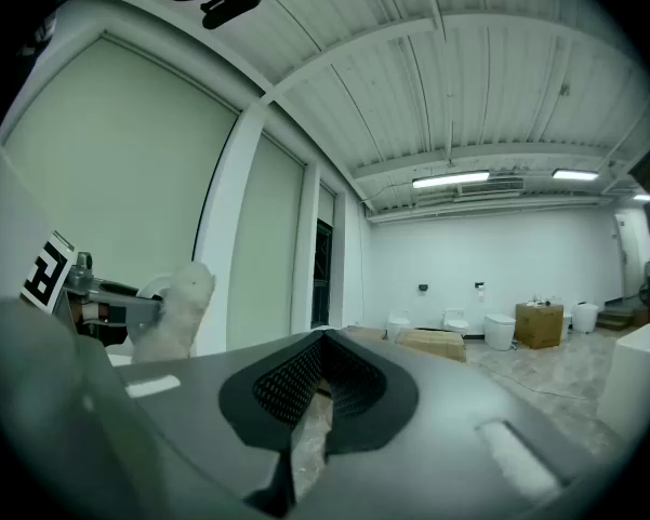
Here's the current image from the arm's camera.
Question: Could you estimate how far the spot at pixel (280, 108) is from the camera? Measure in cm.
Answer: Maybe 119.3 cm.

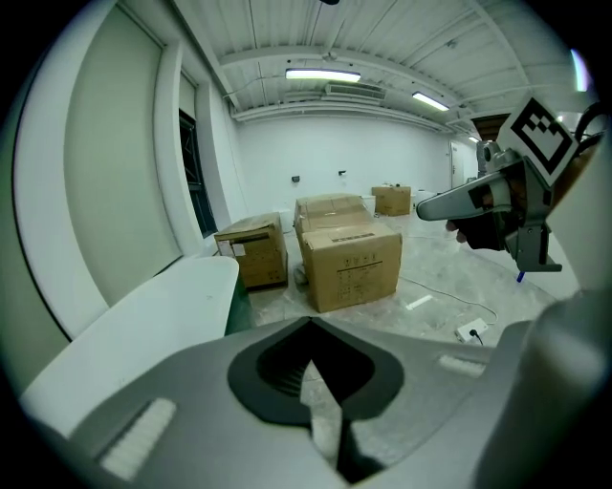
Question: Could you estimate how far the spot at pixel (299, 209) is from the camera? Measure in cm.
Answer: Maybe 102.0 cm.

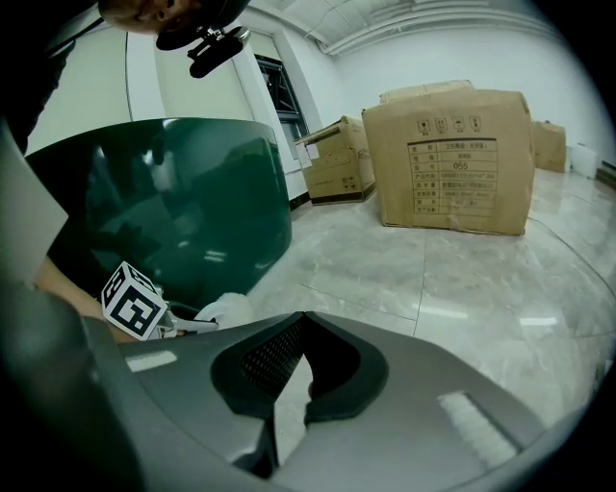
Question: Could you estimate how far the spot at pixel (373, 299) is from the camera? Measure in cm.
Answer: Maybe 30.0 cm.

